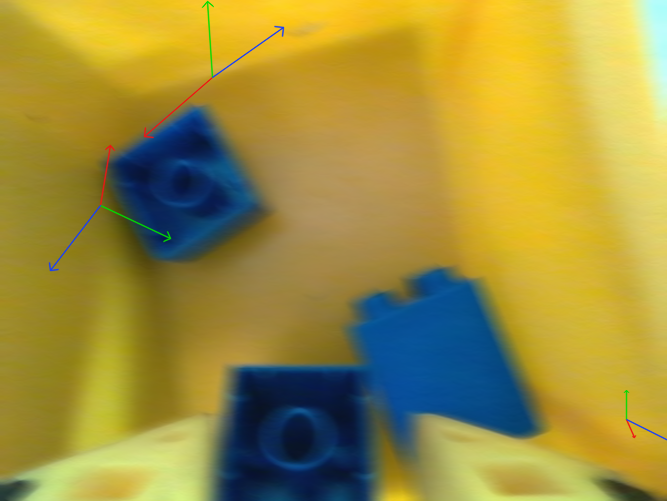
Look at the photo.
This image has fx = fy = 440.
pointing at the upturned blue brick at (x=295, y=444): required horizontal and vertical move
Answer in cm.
0.4 cm to the left / 0.5 cm down
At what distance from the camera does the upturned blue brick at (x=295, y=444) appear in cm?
9.7 cm
